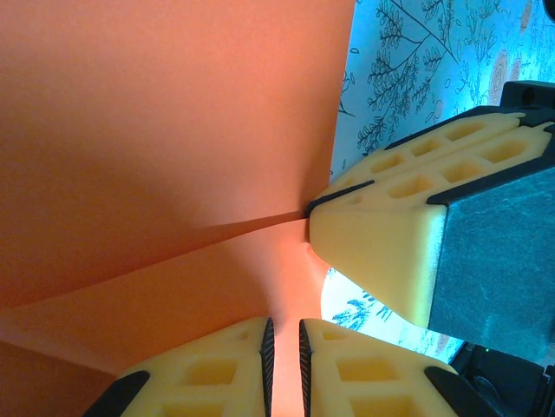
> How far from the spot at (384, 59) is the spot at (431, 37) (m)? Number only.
0.039
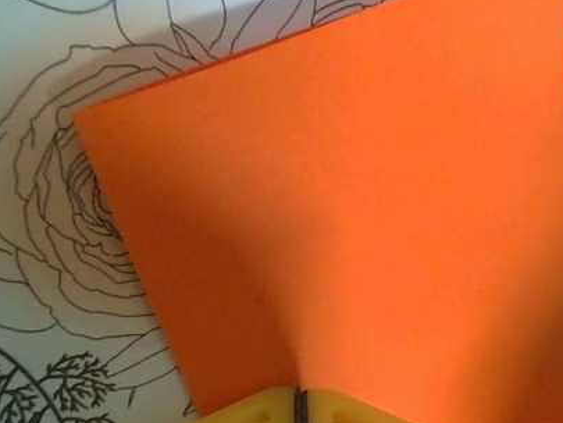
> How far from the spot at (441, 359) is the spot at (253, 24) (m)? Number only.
0.075
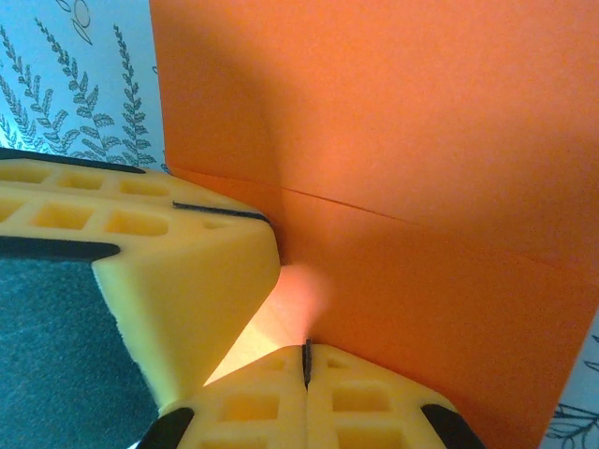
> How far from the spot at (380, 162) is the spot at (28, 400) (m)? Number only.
0.068
